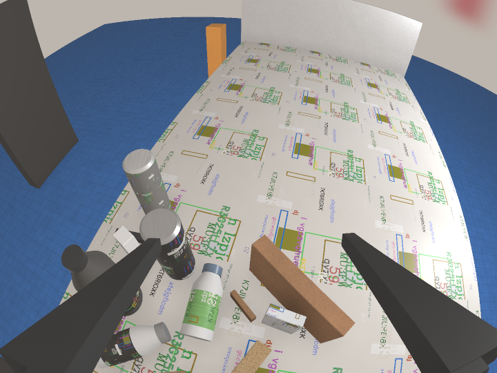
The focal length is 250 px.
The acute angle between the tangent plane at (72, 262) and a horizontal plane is 0°.
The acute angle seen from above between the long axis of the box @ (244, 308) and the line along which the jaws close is 54°.
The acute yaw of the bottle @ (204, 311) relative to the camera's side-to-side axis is 80°.
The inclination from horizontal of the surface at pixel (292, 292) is 90°.
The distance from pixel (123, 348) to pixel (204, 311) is 127 millimetres.
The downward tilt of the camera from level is 50°.
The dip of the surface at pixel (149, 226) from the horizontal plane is 0°.
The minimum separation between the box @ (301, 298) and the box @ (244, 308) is 43 millimetres.
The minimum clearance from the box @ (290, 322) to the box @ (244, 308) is 10 millimetres.
